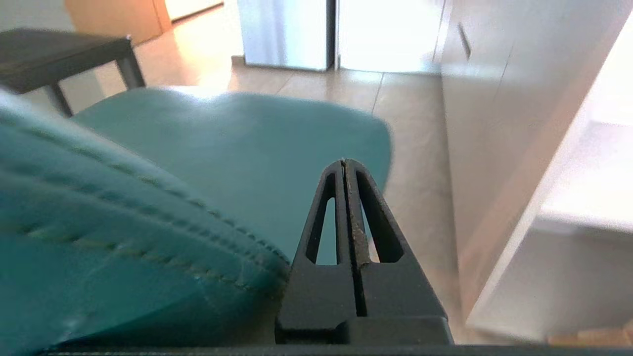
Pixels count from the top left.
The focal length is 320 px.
Question: Camera-to-point (282, 66) range (meters)?
Answer: 2.33

Question: Give the depth of point (389, 110) relative to the camera. Answer in meters.
Answer: 1.79

Question: Point (429, 202) further away than point (604, 249)?
Answer: Yes

Question: From the camera, how far is point (84, 97) (meters)?
Answer: 1.21

Question: I want to know how far point (612, 59) is from the camera. Answer in meters.
Answer: 0.36

Question: From where this photo was taken, how far away is point (437, 185) (meters)?
Answer: 1.25

